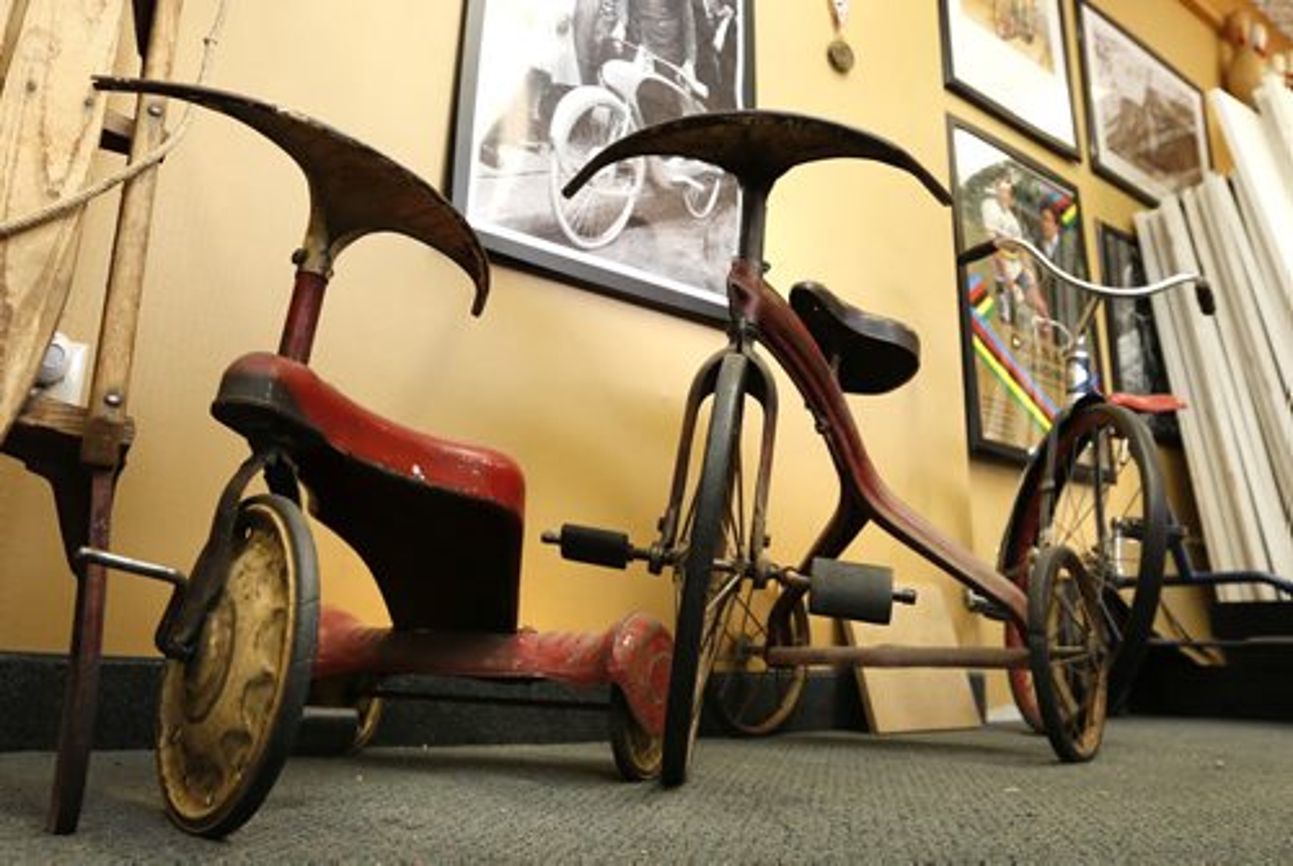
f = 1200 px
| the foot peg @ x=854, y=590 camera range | 108.1 cm |
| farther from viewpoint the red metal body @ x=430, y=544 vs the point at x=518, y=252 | the point at x=518, y=252 |
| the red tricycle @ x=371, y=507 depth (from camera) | 97.8 cm |
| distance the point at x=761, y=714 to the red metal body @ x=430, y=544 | 64.0 cm |
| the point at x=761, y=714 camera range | 150.8 cm |
